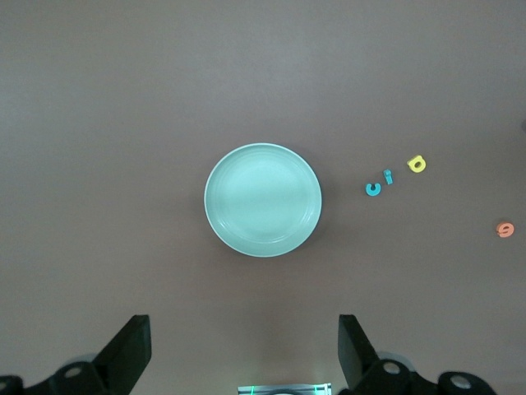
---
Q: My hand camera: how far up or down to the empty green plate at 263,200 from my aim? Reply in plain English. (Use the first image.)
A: The empty green plate at 263,200 is 2.9 centimeters up.
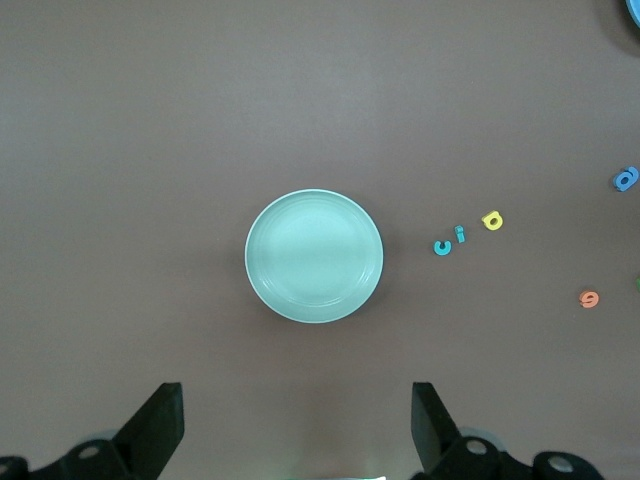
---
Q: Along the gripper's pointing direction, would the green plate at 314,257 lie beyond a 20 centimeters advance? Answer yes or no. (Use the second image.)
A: Yes.
